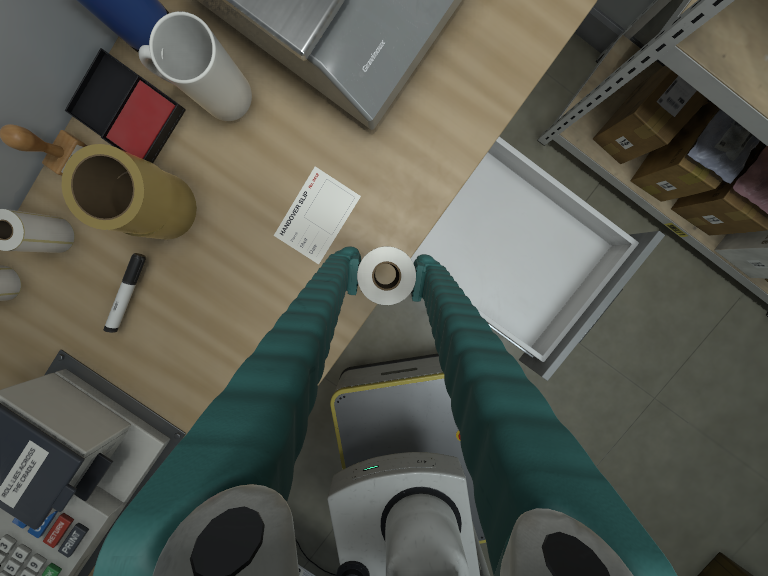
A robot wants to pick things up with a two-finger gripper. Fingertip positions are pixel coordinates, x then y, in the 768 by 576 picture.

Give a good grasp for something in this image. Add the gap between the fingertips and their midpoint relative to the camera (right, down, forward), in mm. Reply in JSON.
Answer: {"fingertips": [[114, 284], [145, 298]], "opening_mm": 54, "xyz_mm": [-412, 6, 442]}

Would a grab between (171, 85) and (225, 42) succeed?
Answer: Yes

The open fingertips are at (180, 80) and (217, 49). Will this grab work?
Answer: No

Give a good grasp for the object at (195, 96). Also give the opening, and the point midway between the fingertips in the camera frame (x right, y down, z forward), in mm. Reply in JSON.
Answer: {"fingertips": [[176, 91], [223, 39]], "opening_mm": 90, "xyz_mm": [-239, -288, 352]}

